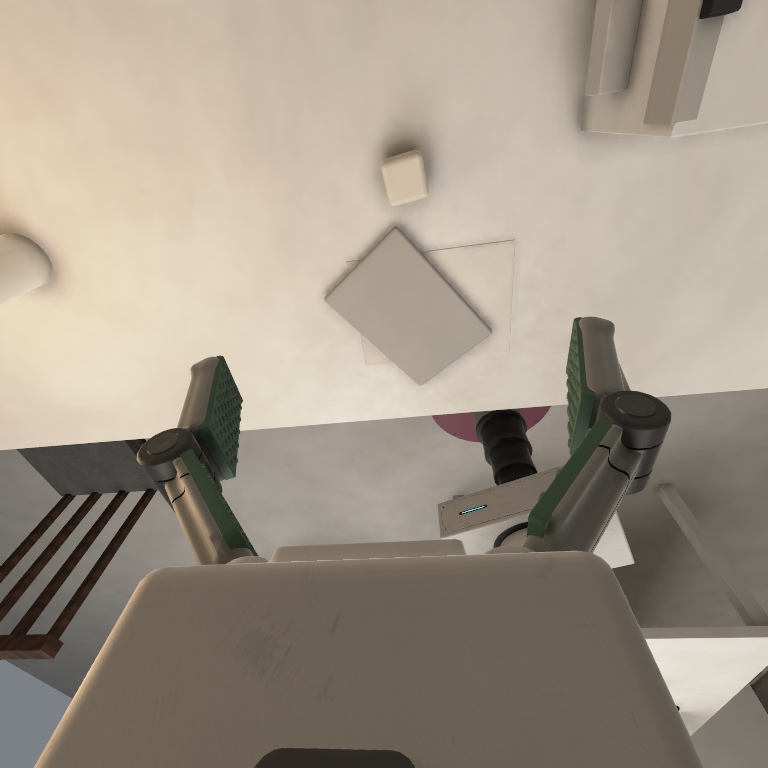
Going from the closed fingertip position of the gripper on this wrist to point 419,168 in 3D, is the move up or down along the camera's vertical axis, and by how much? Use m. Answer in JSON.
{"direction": "up", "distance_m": 0.281}

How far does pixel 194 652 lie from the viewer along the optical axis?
52 mm

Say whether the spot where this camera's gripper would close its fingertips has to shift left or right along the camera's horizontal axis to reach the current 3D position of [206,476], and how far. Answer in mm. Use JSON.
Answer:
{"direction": "left", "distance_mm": 51}

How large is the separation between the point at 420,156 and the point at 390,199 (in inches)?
2.57

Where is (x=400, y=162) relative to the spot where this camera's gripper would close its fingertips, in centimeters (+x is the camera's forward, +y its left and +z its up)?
(35.0, -1.8, 28.7)

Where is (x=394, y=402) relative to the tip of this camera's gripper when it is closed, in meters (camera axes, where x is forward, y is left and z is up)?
(0.656, -0.019, -0.049)

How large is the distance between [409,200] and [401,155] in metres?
0.057

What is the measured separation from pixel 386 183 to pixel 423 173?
0.052m

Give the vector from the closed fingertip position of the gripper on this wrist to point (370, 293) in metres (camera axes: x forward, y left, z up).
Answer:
(0.502, 0.027, 0.148)

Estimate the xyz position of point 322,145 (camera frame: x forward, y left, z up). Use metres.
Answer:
(0.549, 0.089, 0.345)

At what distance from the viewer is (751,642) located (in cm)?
142.0

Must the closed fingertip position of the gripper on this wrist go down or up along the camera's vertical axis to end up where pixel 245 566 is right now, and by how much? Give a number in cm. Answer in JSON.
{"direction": "down", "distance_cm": 3.9}

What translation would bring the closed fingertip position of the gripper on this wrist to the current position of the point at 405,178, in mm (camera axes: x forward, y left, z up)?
(360, -26, 271)

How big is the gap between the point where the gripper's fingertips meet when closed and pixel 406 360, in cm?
57.9

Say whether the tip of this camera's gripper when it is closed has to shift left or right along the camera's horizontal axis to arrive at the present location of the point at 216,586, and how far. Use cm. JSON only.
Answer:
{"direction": "left", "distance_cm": 3.0}

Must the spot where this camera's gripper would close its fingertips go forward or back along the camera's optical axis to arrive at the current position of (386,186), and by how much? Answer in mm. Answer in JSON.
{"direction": "forward", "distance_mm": 369}

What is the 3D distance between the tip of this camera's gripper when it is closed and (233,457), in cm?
7.1

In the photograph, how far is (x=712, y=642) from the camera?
4.701ft

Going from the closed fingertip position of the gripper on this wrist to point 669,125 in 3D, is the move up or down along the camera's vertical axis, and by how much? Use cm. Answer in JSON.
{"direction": "up", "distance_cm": 22.8}

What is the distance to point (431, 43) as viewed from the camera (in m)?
0.481
